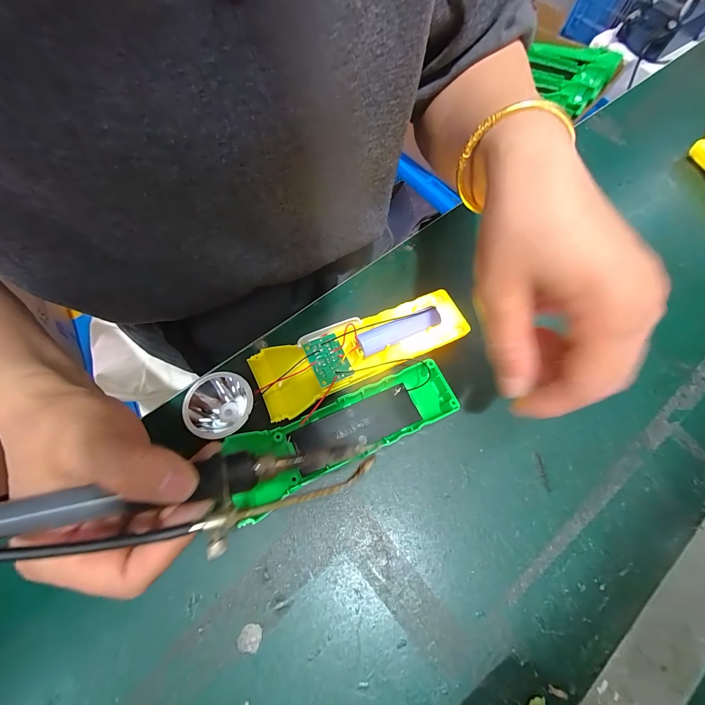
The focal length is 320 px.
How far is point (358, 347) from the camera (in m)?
0.227
